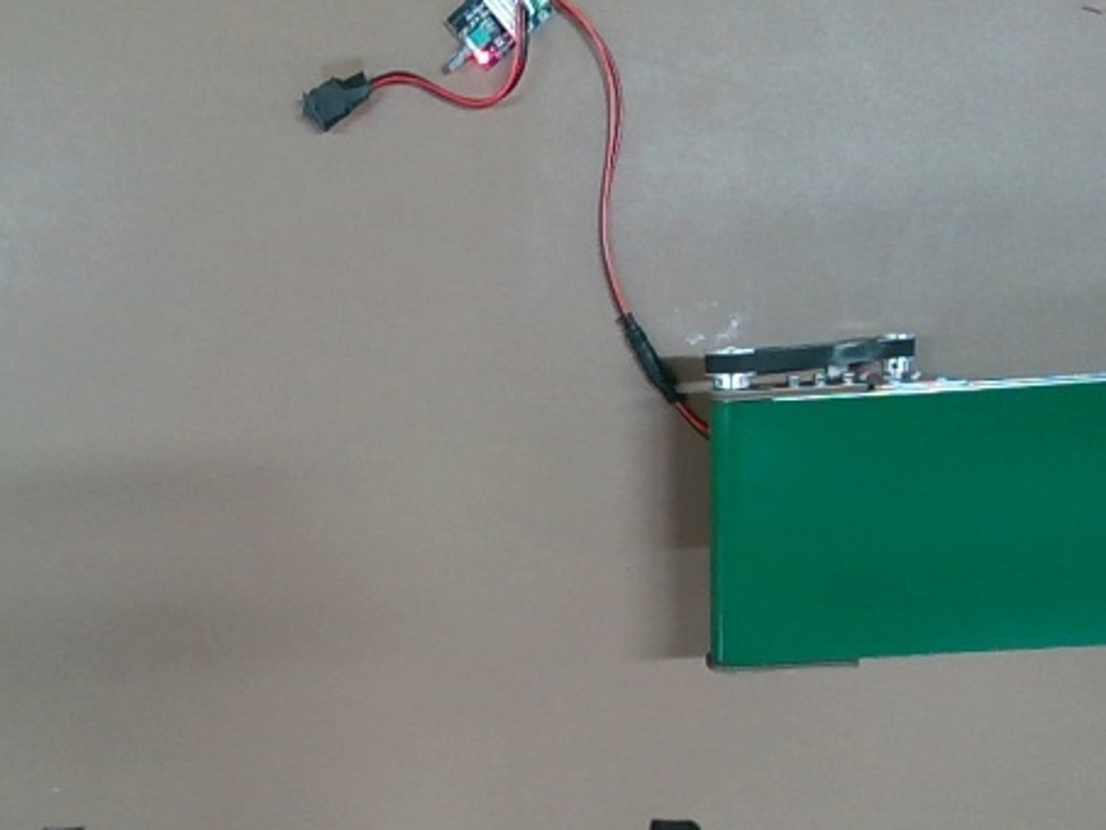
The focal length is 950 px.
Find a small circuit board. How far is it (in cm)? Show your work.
Location: (484, 20)
Opposite edges: (470, 0), (514, 48)
Size in the image = √((514 - 470)² + (48 - 0)²) = 65 px
Physical size ≈ 3.5 cm
Depth = focal length · physical size / size in the image = 950 · 3.5 / 65 = 51.2 cm
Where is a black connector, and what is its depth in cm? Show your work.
Location: (333, 101)
Opposite edges: (308, 118), (365, 76)
Size in the image = √((365 - 308)² + (118 - 76)²) = 71 px
Physical size ≈ 3.9 cm
Depth = focal length · physical size / size in the image = 950 · 3.9 / 71 = 52.2 cm
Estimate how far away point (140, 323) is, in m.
0.560
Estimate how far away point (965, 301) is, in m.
0.551
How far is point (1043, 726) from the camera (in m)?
0.606
